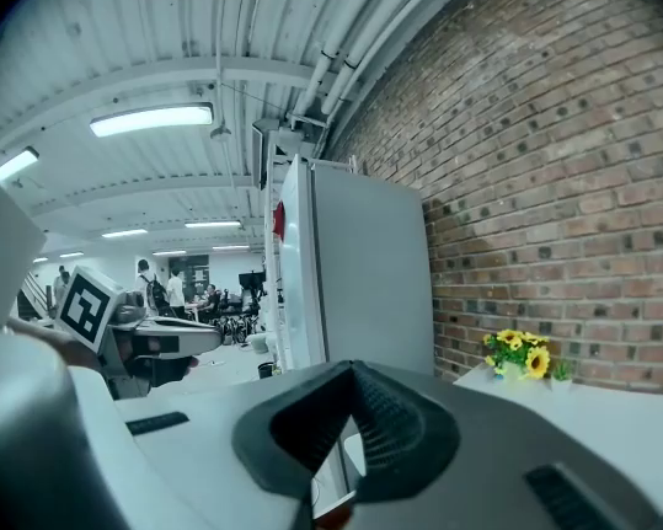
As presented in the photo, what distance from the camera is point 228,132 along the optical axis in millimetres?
1404

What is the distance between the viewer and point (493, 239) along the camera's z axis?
502 mm

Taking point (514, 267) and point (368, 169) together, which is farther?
point (368, 169)

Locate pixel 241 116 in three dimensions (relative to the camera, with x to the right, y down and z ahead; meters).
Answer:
(-0.984, -1.580, 1.614)

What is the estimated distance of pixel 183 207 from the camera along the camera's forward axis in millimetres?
3355

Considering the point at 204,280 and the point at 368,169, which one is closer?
the point at 368,169

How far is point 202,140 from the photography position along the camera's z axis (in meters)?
1.875

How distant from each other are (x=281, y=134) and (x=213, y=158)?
4.428ft

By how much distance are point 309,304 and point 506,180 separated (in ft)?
2.481

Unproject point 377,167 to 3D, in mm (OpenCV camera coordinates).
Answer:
(288, -642, 1123)

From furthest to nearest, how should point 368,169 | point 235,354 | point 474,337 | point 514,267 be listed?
point 235,354, point 368,169, point 474,337, point 514,267

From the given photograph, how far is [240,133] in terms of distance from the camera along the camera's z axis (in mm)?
1862

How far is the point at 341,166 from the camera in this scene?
122.5cm

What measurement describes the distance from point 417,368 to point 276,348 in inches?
66.75

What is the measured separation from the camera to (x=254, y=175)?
2.373 m

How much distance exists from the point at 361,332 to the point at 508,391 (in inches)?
19.58

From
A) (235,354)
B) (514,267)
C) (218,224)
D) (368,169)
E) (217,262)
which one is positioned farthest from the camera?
(217,262)

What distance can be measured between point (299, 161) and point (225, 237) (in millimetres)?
4407

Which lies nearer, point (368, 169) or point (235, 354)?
point (368, 169)

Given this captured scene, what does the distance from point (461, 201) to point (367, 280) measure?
0.500 meters

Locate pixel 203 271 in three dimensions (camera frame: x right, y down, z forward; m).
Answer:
(-3.181, 0.125, 4.202)

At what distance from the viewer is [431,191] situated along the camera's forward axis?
75.2 cm

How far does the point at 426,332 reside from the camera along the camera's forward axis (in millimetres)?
675
